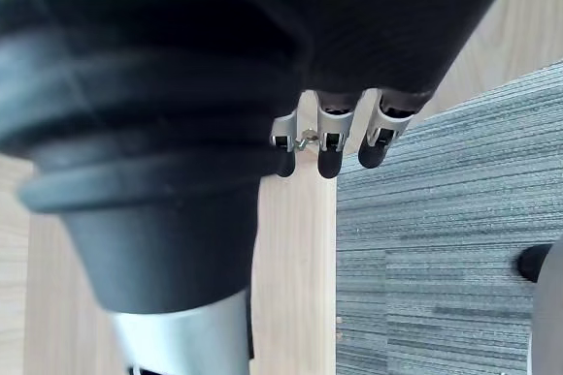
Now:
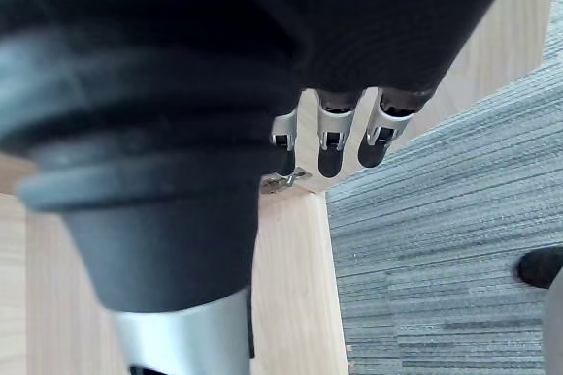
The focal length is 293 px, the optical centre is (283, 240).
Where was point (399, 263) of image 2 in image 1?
[400, 243]
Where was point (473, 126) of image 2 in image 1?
[498, 109]
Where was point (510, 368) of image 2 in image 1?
[491, 357]
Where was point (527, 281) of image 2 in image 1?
[524, 275]
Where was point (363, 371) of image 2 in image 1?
[349, 343]
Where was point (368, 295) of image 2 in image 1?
[365, 271]
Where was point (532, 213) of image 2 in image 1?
[542, 207]
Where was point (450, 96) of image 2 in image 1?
[479, 72]
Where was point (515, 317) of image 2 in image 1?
[506, 309]
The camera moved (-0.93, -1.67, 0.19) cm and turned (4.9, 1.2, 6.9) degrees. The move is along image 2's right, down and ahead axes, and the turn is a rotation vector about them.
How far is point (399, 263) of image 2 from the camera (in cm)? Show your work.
In image 1: (400, 243)
Lens distortion: small
With the camera's turn undone = (400, 243) rotated by (-4.9, -1.2, -6.9) degrees = (394, 254)
Parallax in y = 254 - 263 = -9 px, too small to triangulate
Estimated depth ≈ 59.3 cm
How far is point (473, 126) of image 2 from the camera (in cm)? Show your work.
In image 1: (498, 109)
Lens distortion: small
With the camera's turn undone = (498, 109) rotated by (-4.9, -1.2, -6.9) degrees = (466, 117)
Parallax in y = 117 - 126 = -9 px, too small to triangulate
Estimated depth ≈ 53.8 cm
